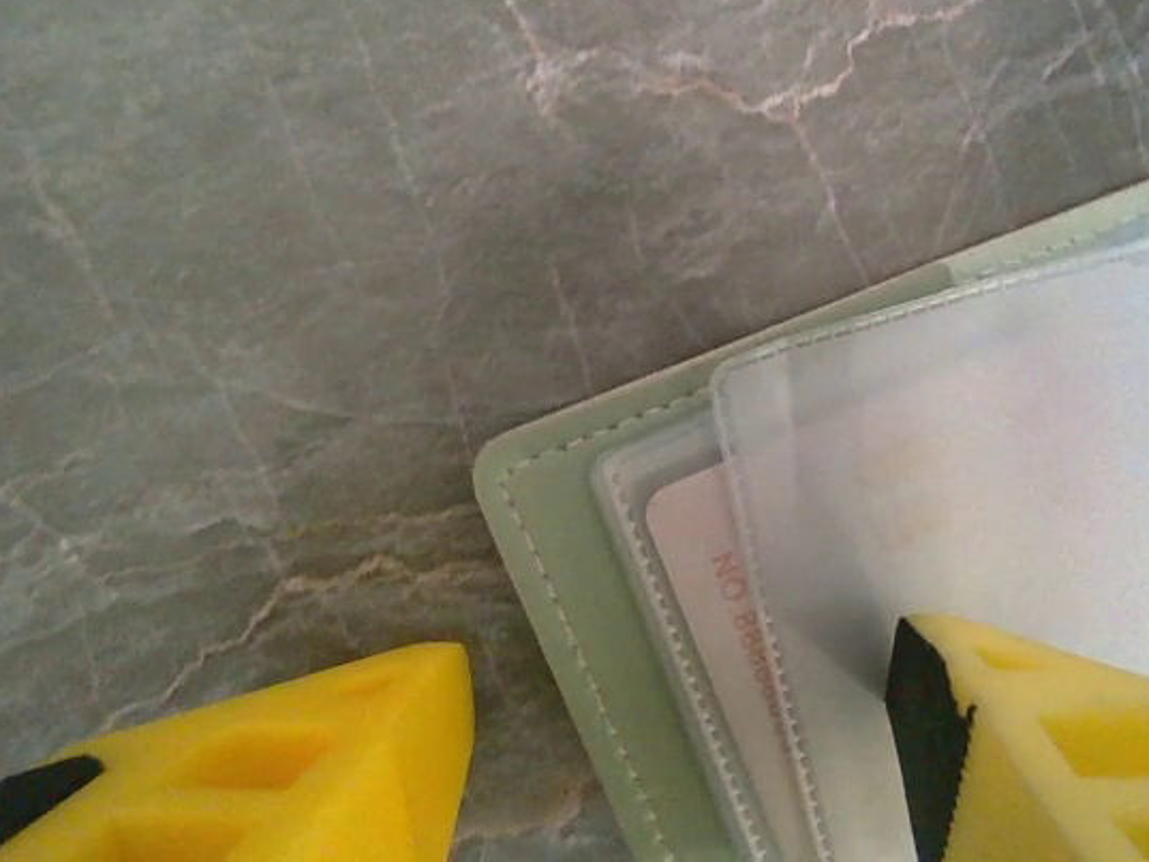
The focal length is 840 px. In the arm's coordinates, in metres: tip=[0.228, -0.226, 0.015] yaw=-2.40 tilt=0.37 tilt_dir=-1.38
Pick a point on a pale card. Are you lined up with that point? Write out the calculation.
Pale card: pixel (713, 614)
Going straight down, the gripper lands at: (672, 641)
Offset right in the picture ≈ 0.004 m
Offset up in the picture ≈ 0.003 m
Picture right, in the arm's axes = (cos(yaw), sin(yaw)) = (cos(-2.40), sin(-2.40)) = (-0.737, -0.675)
Picture up, in the arm's axes = (-sin(yaw), cos(yaw)) = (0.675, -0.737)
Move = offset right · picture right + offset up · picture up = 0.004 · (-0.737, -0.675) + 0.003 · (0.675, -0.737) = (-0.001, -0.005) m
Goal = tip + move = (0.228, -0.226) + (-0.001, -0.005) = (0.227, -0.231) m
Length of the move = √((-0.001)² + (-0.005)²) = 0.005 m
Lined up (within 0.02 m)? 0.005 < 0.02, so yes
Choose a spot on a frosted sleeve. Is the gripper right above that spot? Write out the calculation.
Frosted sleeve: pixel (1023, 458)
Going straight down, the gripper lands at: (672, 641)
Offset right in the picture ≈ 0.042 m
Offset up in the picture ≈ 0.020 m
Picture right, in the arm's axes = (cos(yaw), sin(yaw)) = (cos(-2.40), sin(-2.40)) = (-0.737, -0.675)
Picture up, in the arm's axes = (-sin(yaw), cos(yaw)) = (0.675, -0.737)
Move = offset right · picture right + offset up · picture up = 0.042 · (-0.737, -0.675) + 0.020 · (0.675, -0.737) = (-0.017, -0.043) m
Goal = tip + move = (0.228, -0.226) + (-0.017, -0.043) = (0.211, -0.269) m
Length of the move = √((-0.017)² + (-0.043)²) = 0.046 m
Lined up (within 0.02 m)? 0.046 ≥ 0.02, so no
